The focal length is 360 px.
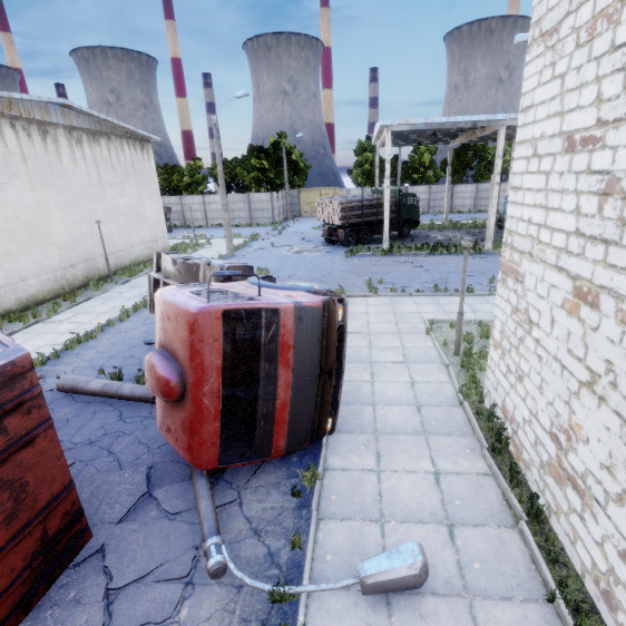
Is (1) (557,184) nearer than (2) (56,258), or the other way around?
(1) (557,184)

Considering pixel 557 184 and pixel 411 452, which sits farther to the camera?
pixel 411 452

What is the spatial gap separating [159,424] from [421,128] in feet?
72.9

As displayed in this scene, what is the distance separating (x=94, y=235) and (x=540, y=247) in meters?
21.6

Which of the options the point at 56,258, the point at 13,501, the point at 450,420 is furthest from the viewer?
the point at 56,258

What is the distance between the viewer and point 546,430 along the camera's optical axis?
5.35m

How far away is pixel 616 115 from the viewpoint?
147 inches

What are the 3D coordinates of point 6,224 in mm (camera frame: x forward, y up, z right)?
(15175, 3682, -12621)

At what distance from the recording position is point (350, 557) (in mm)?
5046

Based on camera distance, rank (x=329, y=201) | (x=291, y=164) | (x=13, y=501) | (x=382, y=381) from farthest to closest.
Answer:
(x=291, y=164) → (x=329, y=201) → (x=382, y=381) → (x=13, y=501)

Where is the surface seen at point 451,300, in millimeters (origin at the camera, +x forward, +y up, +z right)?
(14768, 558, 5872)

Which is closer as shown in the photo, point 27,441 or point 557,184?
point 27,441

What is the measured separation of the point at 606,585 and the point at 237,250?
86.9 feet

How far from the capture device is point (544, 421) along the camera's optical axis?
17.7ft

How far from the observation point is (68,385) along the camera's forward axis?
366 inches

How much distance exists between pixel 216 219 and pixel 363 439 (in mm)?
40837

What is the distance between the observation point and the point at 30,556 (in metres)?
4.65

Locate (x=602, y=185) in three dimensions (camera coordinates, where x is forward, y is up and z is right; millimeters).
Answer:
(3992, 1496, 3389)

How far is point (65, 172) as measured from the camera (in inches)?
711

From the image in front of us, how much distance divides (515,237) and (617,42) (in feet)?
10.1

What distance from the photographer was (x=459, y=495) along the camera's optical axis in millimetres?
5861

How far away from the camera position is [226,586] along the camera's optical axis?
4.82 meters

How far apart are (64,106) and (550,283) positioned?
22.3 meters
